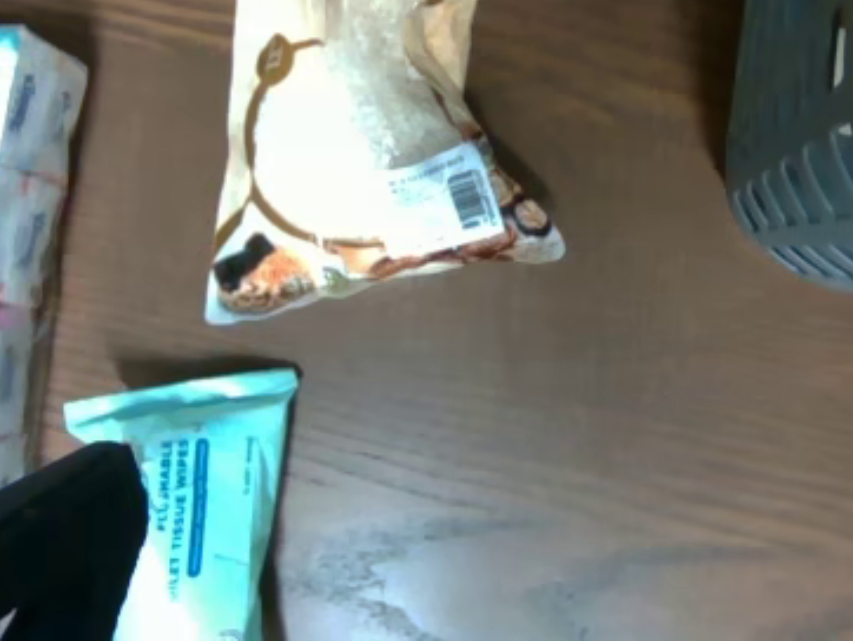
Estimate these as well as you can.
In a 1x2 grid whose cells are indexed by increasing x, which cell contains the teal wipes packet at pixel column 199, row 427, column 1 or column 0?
Column 0.
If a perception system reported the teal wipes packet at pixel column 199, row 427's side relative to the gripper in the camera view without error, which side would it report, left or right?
Left.
